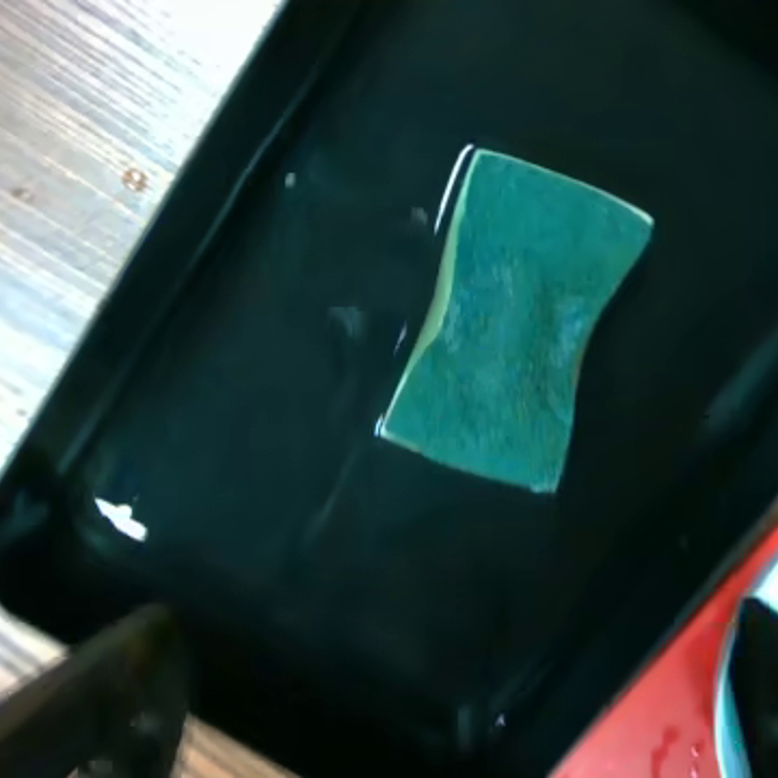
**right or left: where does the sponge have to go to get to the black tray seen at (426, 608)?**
left

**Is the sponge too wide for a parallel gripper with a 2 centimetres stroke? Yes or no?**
yes

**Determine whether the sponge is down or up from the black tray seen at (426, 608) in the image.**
up

